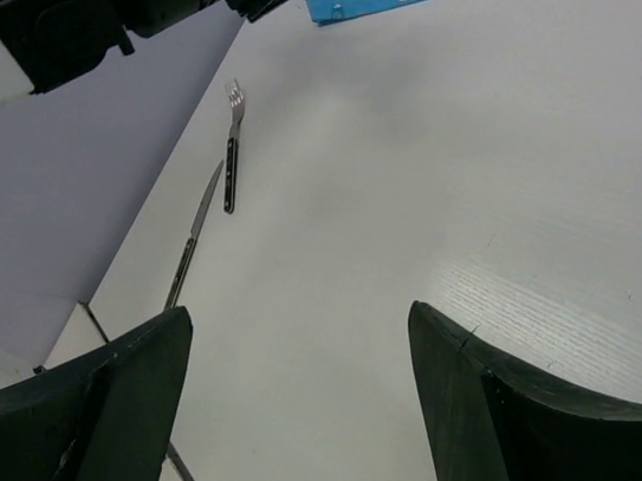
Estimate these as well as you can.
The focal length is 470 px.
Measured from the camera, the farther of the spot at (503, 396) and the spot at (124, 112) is the spot at (124, 112).
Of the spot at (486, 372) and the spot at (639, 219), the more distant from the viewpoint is the spot at (639, 219).
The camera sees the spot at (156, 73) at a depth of 73.5 cm.
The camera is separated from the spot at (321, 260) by 47.2 cm.
